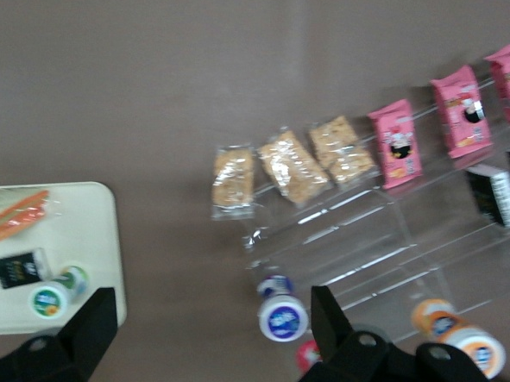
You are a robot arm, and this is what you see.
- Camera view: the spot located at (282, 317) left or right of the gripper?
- Right, no doubt.
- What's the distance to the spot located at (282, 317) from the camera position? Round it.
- I'd say 41 cm.
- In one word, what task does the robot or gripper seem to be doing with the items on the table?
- Sorting
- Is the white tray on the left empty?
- No, it holds several items.
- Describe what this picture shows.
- Dark gripper parts reach over a grey-brown surface with a white tray of packaged items on the left and a clear plastic rack on the right with wrapped snacks, pink packets and small containers.
